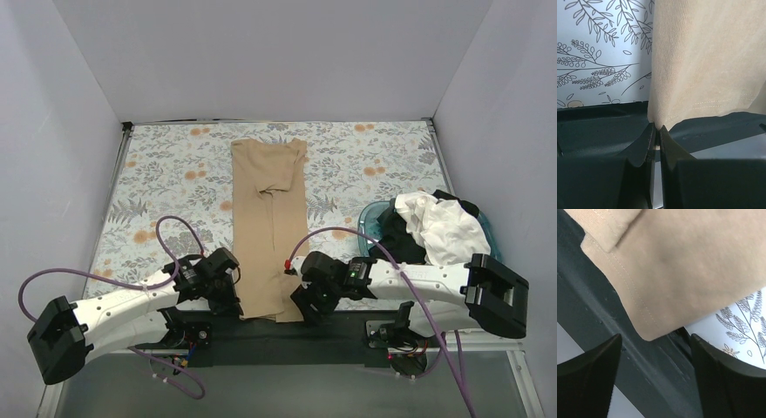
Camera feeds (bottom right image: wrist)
[request] How far must the arm move sideways so the gripper is aligned with the black base plate @ x=562, y=265?
[reply] Taken left-right from the claw, the black base plate @ x=562, y=265 is located 89mm to the left.
[request] The tan t-shirt @ x=692, y=265 is on the left or the right of the end effector?
[reply] To center on the tan t-shirt @ x=692, y=265, the arm must translate right.
[request] Project the fingertip-to-black base plate @ x=562, y=265 vector onto the approach axis: how long is it?
[reply] The approach-axis offset between the TCP and the black base plate @ x=562, y=265 is 58mm.
[request] If the gripper moves 10mm in the direction it points, is it still short of the tan t-shirt @ x=692, y=265, or not?
[reply] Yes.
